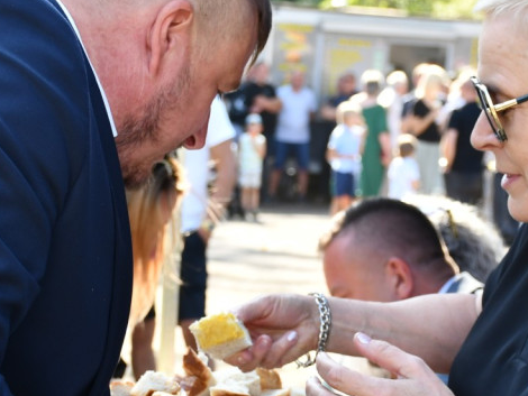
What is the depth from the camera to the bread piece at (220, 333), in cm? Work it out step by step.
Edges: (197, 350), (248, 330)
Actual span across the line of sight ~ 11.5 cm
Apparent span = sqrt((248 - 197)**2 + (350 - 330)**2) = 55 px
Focal length ~ 1150 px
Distance = focal length * actual span / apparent span = 1150 * 11.5 / 55 = 240.5 cm
